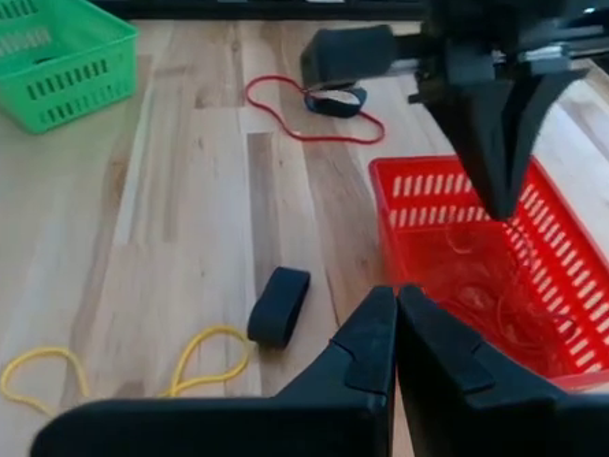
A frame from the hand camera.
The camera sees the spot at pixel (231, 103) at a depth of 0.41 meters.
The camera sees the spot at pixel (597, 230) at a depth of 0.31 meters.
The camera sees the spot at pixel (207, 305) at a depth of 0.27 meters.
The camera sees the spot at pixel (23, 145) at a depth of 0.36 meters.
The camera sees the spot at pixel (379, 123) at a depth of 0.39 meters.
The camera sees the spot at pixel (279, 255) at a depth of 0.29 meters.
